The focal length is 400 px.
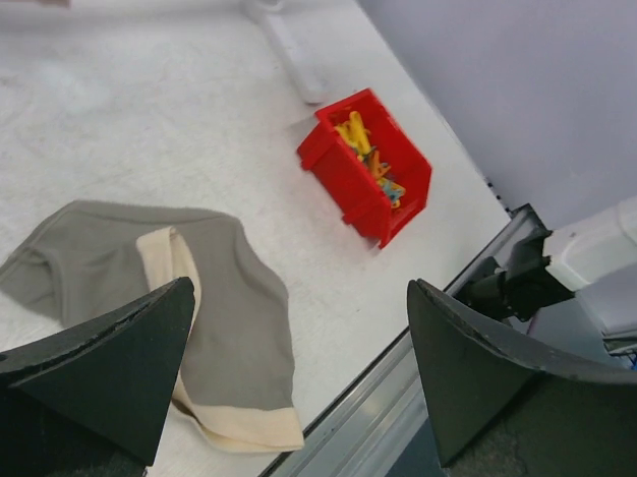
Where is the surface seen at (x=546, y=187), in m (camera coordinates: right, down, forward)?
(0.428, -0.095, 0.747)

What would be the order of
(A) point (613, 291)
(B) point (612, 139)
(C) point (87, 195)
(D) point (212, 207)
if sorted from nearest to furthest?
(C) point (87, 195)
(D) point (212, 207)
(B) point (612, 139)
(A) point (613, 291)

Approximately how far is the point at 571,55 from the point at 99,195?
71.5 centimetres

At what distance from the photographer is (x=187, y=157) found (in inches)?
17.48

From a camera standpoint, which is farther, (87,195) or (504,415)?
(87,195)

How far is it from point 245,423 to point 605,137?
2.292 ft

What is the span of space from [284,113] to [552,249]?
376 millimetres

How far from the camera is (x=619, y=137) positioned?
64.2cm

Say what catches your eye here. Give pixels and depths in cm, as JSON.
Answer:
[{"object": "taupe underwear", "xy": [114, 241], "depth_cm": 36.6}]

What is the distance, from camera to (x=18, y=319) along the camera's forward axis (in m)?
0.31

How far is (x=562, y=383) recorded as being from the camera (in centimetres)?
5.7

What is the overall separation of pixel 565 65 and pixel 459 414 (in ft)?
2.43

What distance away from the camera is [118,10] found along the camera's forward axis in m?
0.47

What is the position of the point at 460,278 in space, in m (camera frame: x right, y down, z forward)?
(0.213, 0.059, 0.601)

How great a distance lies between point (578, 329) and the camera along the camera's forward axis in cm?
71.4

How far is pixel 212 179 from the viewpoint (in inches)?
17.67

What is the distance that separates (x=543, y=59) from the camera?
667 millimetres

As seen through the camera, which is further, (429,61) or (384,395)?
(429,61)
